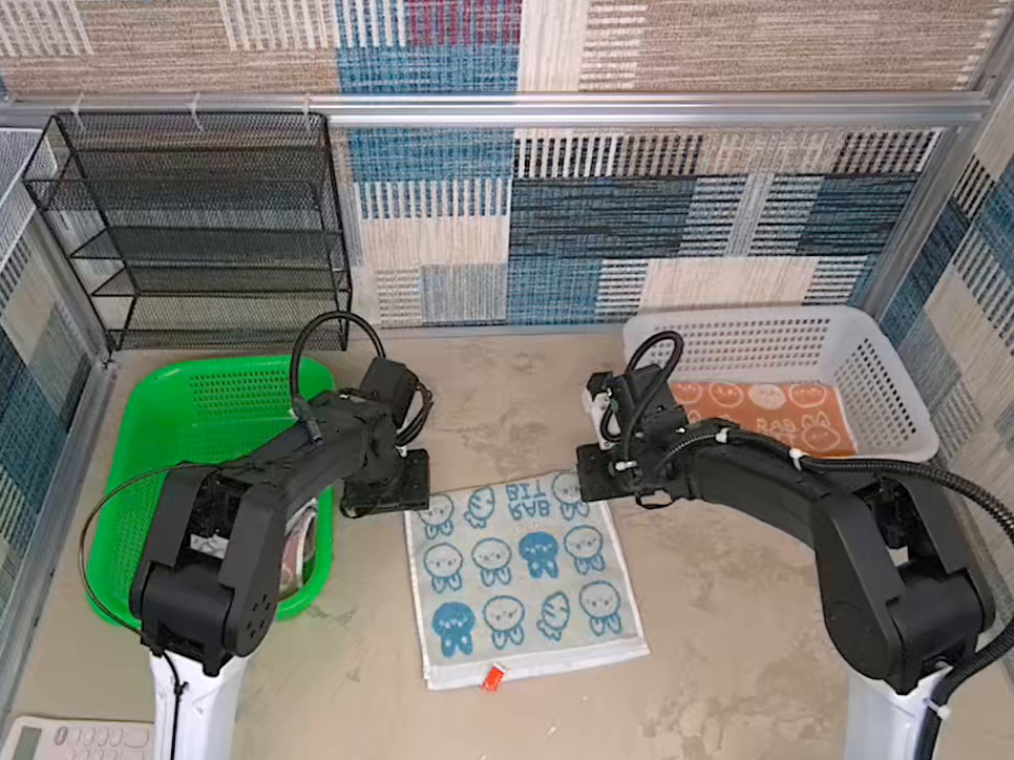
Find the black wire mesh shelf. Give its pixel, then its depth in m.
(193, 229), 1.116 m
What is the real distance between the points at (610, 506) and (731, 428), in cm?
28.3
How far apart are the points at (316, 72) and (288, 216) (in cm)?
22.8
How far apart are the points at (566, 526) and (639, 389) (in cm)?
26.3
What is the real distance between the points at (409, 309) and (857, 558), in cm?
82.3
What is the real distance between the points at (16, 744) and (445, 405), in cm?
65.1
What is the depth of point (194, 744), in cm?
60.3
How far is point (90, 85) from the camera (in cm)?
94.7
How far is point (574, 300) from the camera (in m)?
1.237
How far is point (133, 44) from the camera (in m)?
0.905
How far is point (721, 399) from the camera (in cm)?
111.5
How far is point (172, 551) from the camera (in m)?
0.579
